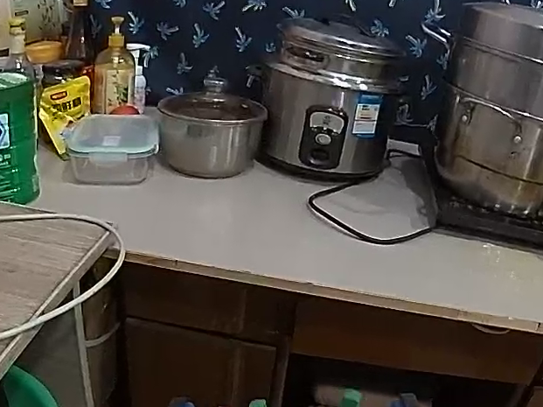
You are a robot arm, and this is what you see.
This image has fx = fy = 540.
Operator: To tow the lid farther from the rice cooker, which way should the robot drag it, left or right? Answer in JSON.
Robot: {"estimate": "left"}
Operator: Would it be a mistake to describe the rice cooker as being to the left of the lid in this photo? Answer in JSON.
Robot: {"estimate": "yes"}
